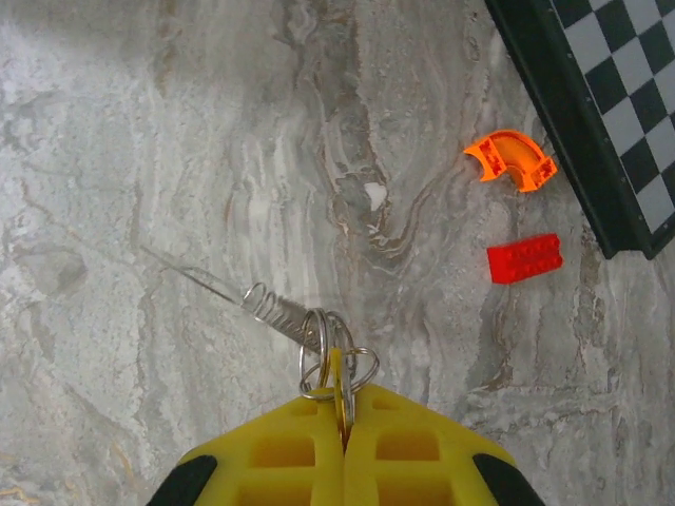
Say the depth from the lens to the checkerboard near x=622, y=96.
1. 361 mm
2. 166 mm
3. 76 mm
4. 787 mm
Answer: 1
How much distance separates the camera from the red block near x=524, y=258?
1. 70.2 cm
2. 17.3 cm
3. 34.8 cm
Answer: 3
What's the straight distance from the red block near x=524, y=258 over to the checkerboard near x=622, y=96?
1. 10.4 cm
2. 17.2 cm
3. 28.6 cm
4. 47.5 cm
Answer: 2
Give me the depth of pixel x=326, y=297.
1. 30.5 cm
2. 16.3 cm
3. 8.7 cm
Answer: 1
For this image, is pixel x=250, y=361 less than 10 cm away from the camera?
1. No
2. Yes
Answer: 1
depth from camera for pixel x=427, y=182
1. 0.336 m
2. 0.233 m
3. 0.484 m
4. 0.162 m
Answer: 1
